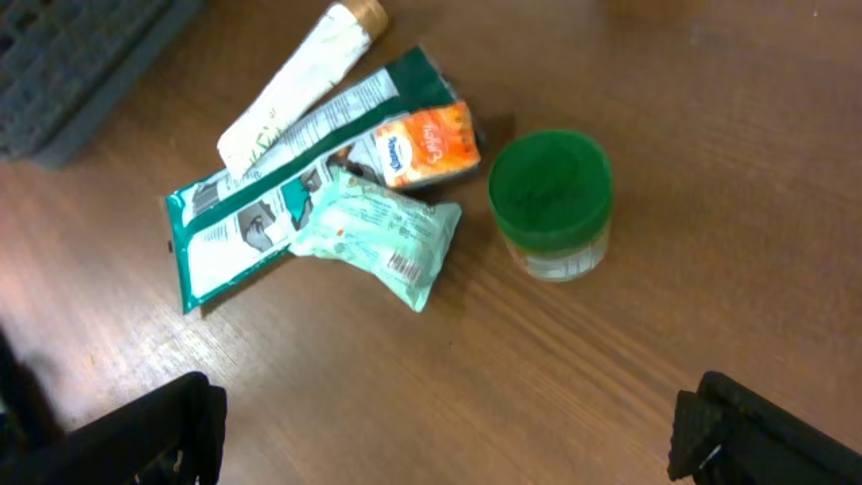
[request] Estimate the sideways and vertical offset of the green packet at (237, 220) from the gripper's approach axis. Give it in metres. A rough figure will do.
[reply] 0.17 m left, then 0.08 m down
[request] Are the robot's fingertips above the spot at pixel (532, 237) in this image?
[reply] no
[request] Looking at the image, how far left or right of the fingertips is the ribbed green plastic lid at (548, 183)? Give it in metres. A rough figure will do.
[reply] 0.06 m right
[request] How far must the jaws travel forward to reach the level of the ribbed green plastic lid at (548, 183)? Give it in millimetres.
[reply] about 156 mm
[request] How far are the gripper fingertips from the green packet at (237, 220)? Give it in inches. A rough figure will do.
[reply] about 14 in
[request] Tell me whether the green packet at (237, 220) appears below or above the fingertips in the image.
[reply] above
